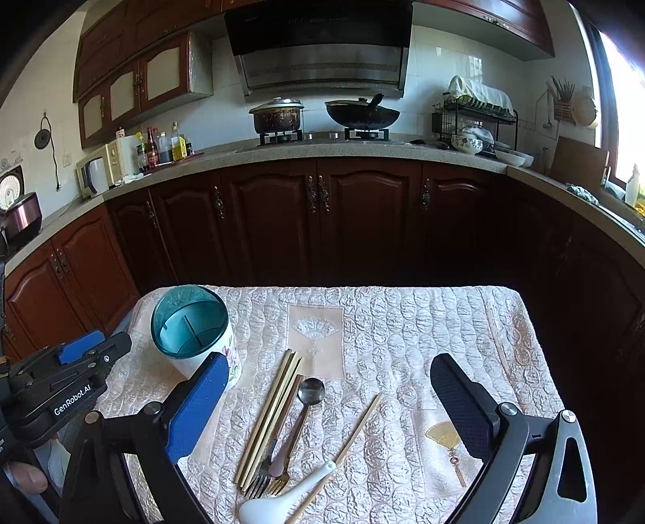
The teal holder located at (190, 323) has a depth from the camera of 353 mm.
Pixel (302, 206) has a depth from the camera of 948 mm.
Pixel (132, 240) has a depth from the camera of 1050 mm.
